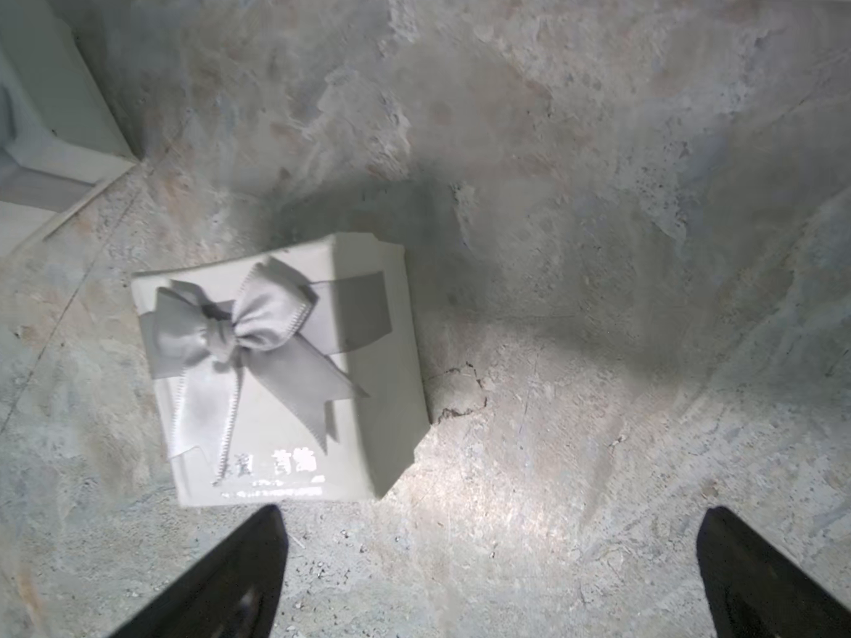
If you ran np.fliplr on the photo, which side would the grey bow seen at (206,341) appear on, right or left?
right
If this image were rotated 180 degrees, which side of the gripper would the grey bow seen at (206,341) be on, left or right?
right
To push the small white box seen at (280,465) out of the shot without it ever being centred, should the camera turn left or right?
right
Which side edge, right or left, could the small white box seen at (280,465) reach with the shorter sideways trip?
left
